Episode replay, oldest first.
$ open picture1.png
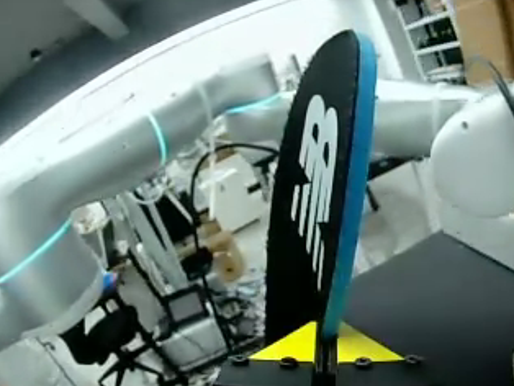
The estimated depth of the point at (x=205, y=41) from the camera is 436 centimeters.
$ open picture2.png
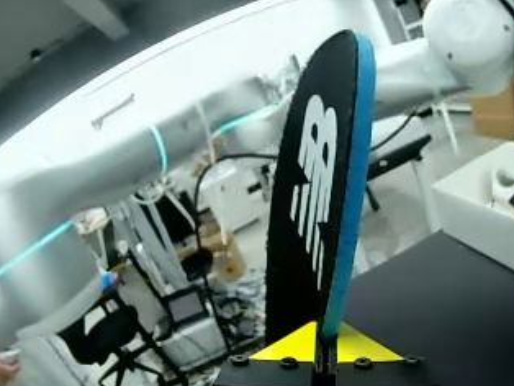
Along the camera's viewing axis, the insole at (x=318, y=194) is 12 centimeters out.
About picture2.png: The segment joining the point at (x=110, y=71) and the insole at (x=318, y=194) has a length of 489 centimeters.
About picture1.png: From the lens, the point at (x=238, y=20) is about 432 centimeters away.
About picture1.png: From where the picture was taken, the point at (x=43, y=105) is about 431 centimeters away.
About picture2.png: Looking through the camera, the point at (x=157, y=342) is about 185 centimeters away.
